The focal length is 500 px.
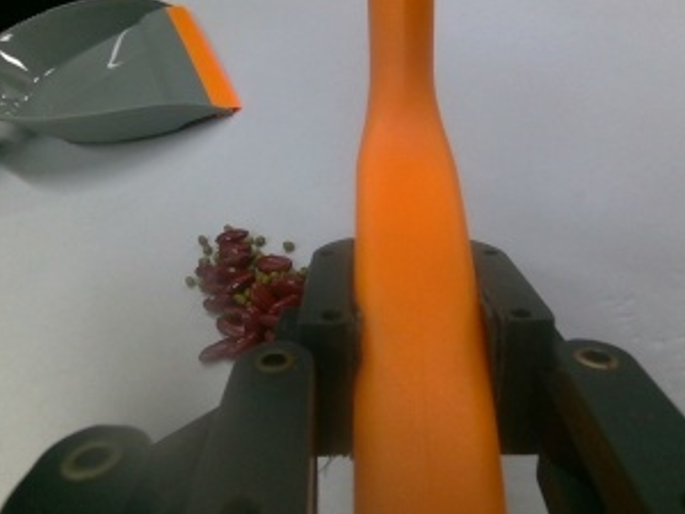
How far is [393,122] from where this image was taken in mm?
130

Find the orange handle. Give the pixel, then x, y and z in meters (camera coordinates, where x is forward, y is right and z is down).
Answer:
(414, 261), at (0.091, 0.013, 0.001)

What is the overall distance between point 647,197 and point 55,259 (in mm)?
280

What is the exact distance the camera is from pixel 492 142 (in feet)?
0.78

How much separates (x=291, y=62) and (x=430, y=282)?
28.2cm

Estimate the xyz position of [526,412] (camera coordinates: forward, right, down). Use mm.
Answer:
(78, 29, 25)

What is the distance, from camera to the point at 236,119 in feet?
0.99

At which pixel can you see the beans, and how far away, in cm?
(240, 288), 20.9 cm

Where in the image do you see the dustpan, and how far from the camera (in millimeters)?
(92,74), 382 millimeters

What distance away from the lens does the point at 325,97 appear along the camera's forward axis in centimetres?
29.5

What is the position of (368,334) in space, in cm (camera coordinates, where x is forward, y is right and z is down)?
(8.3, 0.4, 1.3)

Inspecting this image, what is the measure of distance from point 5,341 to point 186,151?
5.24 inches

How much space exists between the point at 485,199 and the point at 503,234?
2.1cm

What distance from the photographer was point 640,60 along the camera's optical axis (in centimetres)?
25.0

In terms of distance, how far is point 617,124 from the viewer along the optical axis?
22.6 centimetres

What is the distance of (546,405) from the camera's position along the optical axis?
0.07 metres

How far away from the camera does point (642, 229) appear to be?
0.19 meters

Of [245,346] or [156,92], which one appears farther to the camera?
[156,92]

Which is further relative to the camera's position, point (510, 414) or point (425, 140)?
point (425, 140)

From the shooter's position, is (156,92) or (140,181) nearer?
(140,181)
